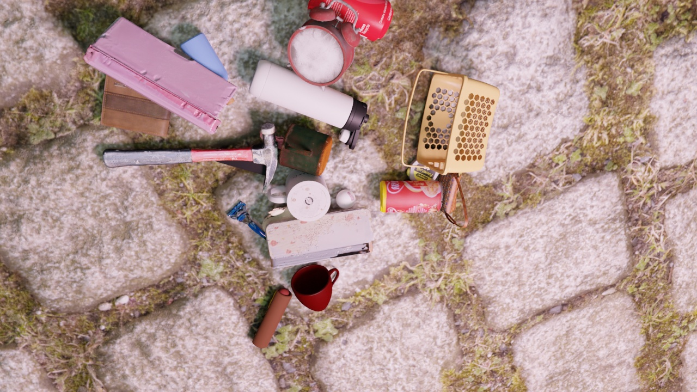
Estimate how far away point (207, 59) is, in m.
0.884
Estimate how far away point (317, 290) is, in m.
1.050
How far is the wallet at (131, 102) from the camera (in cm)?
92.2
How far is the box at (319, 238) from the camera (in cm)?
103.6
